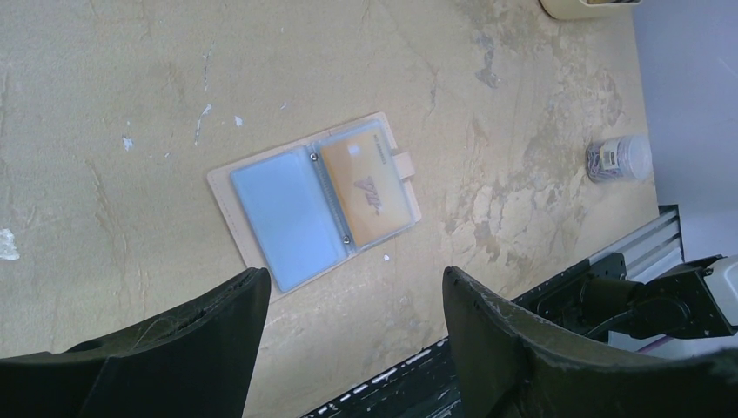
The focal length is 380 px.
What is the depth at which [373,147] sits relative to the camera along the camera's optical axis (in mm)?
304

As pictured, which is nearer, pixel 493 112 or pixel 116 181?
pixel 116 181

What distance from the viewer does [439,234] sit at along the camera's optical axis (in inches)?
14.35

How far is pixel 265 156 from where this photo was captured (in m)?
0.275

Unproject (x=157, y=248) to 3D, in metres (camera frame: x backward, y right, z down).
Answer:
(-0.241, -0.141, 0.023)

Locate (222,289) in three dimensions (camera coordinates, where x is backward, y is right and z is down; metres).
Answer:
(-0.112, -0.046, 0.023)

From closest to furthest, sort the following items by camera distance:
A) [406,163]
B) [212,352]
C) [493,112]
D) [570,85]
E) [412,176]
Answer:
[212,352], [406,163], [412,176], [493,112], [570,85]

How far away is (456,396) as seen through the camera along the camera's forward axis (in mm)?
365

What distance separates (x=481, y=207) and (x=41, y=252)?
35.5cm

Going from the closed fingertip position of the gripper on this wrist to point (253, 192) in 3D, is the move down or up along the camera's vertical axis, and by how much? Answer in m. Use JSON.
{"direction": "up", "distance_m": 0.039}

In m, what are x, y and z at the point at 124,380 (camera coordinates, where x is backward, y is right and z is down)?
(-0.061, -0.041, 0.028)

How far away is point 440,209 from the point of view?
1.197ft

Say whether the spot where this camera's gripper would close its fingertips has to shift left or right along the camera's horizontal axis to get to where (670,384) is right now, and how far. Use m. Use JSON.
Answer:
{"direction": "right", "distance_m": 0.040}

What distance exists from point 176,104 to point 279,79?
0.250 ft

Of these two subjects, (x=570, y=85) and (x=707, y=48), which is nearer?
(x=570, y=85)

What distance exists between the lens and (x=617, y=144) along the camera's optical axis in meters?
0.463

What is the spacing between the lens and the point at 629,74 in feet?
1.848

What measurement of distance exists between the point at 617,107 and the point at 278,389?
1.893 feet

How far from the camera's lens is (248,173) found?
26.4 cm

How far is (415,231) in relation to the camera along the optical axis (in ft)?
1.147

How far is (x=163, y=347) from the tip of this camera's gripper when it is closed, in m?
0.083

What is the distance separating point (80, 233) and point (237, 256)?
0.092m

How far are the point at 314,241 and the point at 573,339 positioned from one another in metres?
0.225

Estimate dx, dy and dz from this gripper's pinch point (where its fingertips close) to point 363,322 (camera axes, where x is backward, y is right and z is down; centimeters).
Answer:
(-17.1, -0.2, 6.9)

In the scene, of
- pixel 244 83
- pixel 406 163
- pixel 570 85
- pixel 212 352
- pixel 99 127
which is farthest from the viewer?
pixel 570 85

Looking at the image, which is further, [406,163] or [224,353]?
[406,163]
